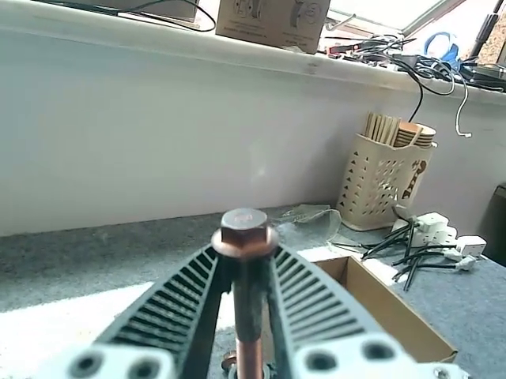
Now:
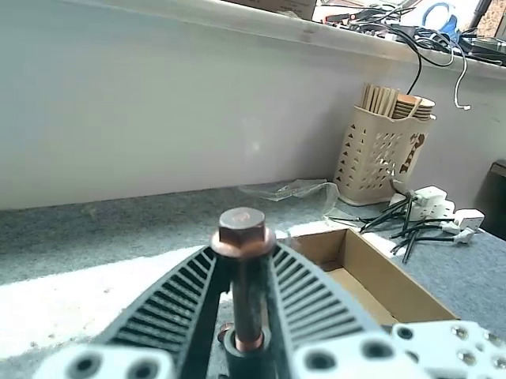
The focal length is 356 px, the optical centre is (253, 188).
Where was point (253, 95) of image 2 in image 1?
[259, 124]
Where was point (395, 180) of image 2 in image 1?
[398, 205]
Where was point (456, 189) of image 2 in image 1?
[459, 216]
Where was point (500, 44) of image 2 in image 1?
[501, 71]
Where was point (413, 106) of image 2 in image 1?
[414, 134]
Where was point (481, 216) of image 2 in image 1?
[483, 243]
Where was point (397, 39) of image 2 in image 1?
[398, 68]
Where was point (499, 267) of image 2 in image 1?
[501, 295]
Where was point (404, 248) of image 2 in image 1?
[406, 275]
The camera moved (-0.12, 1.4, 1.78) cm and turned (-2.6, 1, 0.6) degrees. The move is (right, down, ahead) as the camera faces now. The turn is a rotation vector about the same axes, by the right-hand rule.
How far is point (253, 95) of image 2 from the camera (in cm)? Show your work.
In image 1: (259, 124)
Lens distortion: small
Corrected for the turn = (259, 124) rotated by (2.6, -1, -0.6) degrees = (252, 107)
Parallax in y = 107 - 95 = 12 px
Pixels from centre = 107 - 188 = -81 px
Depth = (focal length * move down - pixels from centre * move ahead) / parallax = (356 * 1.4 - (-81) * 1.78) / 12 = (498.4 - (-144.18)) / 12 = 642.58 / 12 = 53.5 cm
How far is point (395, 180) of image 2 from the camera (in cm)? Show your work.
In image 1: (398, 205)
Lens distortion: small
Corrected for the turn = (398, 205) rotated by (2.6, -1, -0.6) degrees = (391, 187)
Parallax in y = 187 - 180 = 7 px, too small to triangulate
Depth: about 64.8 cm
